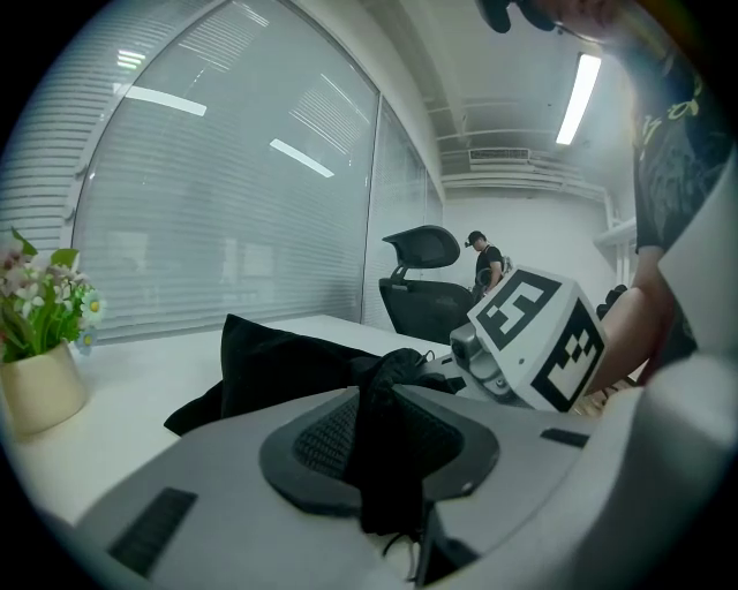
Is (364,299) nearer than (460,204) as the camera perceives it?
Yes

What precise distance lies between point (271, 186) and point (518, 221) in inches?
126.53

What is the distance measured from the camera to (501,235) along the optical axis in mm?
2281

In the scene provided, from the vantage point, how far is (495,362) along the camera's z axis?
3.74 inches

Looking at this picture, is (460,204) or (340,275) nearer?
(340,275)

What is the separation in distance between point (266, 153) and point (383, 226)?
77.7cm

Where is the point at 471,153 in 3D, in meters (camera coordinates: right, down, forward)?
(1.422, -2.069, 1.875)

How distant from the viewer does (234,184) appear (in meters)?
0.370

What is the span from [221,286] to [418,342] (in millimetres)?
582

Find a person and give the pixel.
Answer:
(484, 261)

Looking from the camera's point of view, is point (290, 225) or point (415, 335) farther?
point (415, 335)

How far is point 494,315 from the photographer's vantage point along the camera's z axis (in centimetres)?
10.5

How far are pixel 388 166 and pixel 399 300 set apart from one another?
973 millimetres

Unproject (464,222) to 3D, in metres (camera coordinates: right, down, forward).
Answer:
(1.528, -1.234, 2.566)

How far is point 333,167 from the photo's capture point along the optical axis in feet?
2.193

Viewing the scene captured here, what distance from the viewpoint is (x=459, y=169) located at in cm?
235.8

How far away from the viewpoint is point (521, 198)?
6.748 feet

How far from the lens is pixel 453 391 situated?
12.7 centimetres
